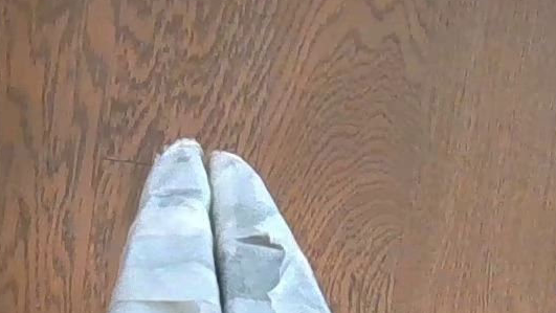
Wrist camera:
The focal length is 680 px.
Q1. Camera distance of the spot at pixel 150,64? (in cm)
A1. 56.4 cm

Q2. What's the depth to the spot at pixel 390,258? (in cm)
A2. 60.5 cm

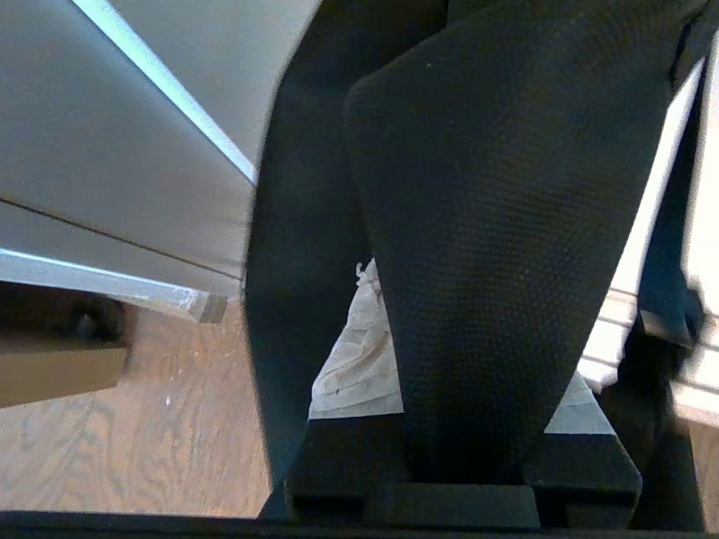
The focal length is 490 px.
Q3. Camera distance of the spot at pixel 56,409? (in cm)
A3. 56.6 cm

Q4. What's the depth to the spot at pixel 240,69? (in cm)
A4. 31.0 cm

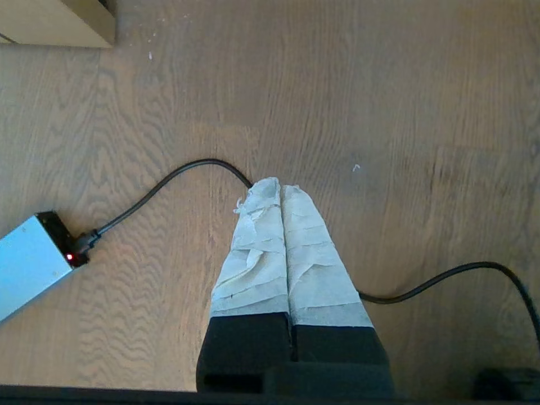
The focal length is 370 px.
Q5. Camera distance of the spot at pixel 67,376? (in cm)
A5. 58.9 cm

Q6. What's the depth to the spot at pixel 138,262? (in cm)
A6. 57.7 cm

